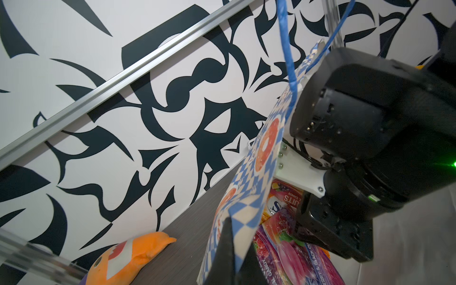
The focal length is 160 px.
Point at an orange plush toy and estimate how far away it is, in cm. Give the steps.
Position in the image: (114, 269)
Edge pixels: (113, 246), (137, 273)
Span in the image = √((137 - 113)² + (273 - 246)²) = 36 px
Actual span ≈ 9.3 cm
Depth = focal length × actual span / span in the image = 160 × 9.3 / 36 = 41.3 cm
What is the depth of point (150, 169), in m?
0.50
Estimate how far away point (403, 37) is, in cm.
52.0
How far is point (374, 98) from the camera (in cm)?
10.0
